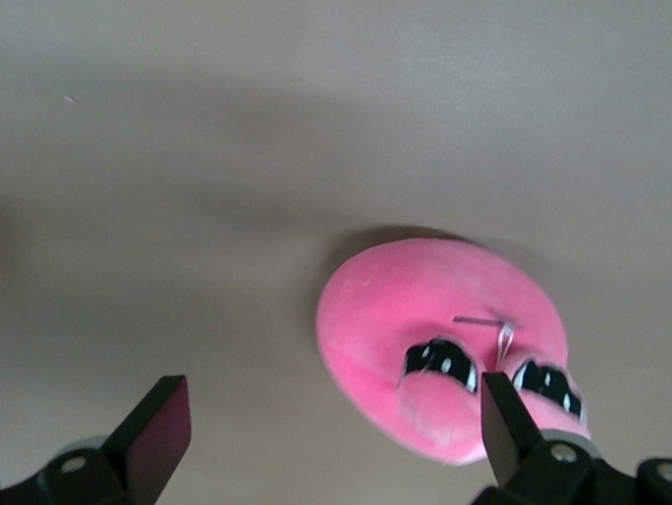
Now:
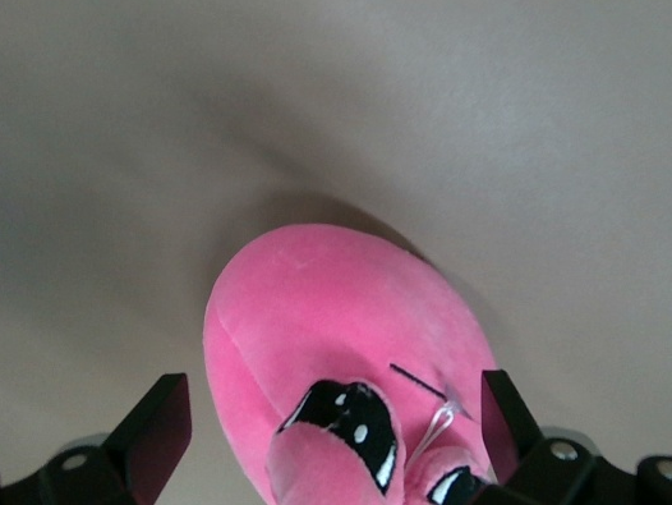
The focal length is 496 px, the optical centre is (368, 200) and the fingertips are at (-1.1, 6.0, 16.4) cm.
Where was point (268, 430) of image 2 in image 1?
[393, 394]
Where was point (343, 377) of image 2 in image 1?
[425, 339]
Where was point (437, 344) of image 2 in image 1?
[482, 291]
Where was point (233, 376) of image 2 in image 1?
[356, 376]
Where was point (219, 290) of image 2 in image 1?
[321, 326]
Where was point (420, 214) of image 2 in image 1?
[436, 207]
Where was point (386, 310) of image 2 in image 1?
[435, 285]
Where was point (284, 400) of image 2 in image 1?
[393, 371]
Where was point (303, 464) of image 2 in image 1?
[418, 395]
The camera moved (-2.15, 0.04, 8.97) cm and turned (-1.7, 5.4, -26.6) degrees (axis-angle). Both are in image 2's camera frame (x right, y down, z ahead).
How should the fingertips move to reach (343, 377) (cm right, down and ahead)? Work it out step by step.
In image 1: (425, 339)
Lens distortion: small
Without the rotation = (425, 339) rotated by (1.7, -5.4, 26.6) degrees = (315, 324)
Disparity in y = 324 - 377 = -53 px
Pixels from centre = 324 - 200 = 124 px
Depth = (focal length × move down - pixels from centre × move ahead) / disparity = (496 × 0.04 - 124 × 8.97) / (-53) = (19.84 - 1112.28) / (-53) = -1092.44 / (-53) = 20.6 cm
Right of the camera = (x - centre x) × depth / focal length = (343 - 368) × 20.6 / 496 = -1.0 cm
Down from the camera = (y - centre y) × depth / focal length = (377 - 200) × 20.6 / 496 = 7.4 cm
From the fingertips = (right, down, depth) - fingertips = (-1.0, 7.4, 20.6) - (-1.1, 6.0, 16.4) = (0.1, 1.4, 4.2) cm
Would the fingertips close on that exact spot? no
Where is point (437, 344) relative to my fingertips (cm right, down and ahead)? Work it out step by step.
In image 1: (482, 291)
Lens distortion: small
Without the rotation = (482, 291) rotated by (1.7, -5.4, 26.6) degrees = (387, 305)
Disparity in x = 387 - 437 = -50 px
Pixels from centre = 387 - 368 = 19 px
Depth = (focal length × move right - pixels from centre × move ahead) / disparity = (496 × (-2.15) - 19 × 8.97) / (-50) = (-1066.4 - 170.43) / (-50) = -1236.83 / (-50) = 24.7 cm
Right of the camera = (x - centre x) × depth / focal length = (437 - 368) × 24.7 / 496 = 3.4 cm
Down from the camera = (y - centre y) × depth / focal length = (344 - 200) × 24.7 / 496 = 7.2 cm
From the fingertips = (right, down, depth) - fingertips = (3.4, 7.2, 24.7) - (-1.1, 6.0, 16.4) = (4.5, 1.2, 8.3) cm
Would the fingertips close on that exact spot? no
